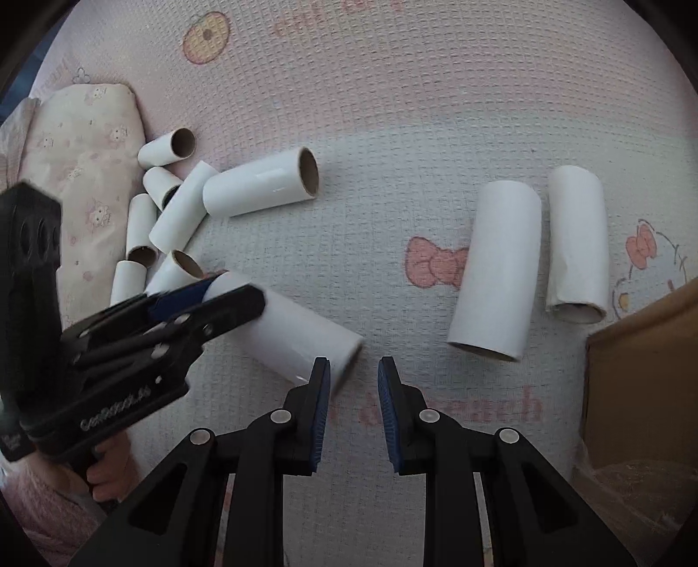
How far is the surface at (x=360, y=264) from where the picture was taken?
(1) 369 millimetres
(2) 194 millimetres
2

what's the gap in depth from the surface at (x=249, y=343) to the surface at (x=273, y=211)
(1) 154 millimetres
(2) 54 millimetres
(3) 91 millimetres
3

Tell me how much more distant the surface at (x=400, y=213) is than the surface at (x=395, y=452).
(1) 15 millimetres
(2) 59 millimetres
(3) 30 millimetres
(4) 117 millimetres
4

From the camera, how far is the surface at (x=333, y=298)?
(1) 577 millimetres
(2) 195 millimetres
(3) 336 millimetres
2

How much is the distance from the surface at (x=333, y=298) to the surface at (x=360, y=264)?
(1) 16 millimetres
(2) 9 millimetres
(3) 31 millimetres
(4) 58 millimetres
3

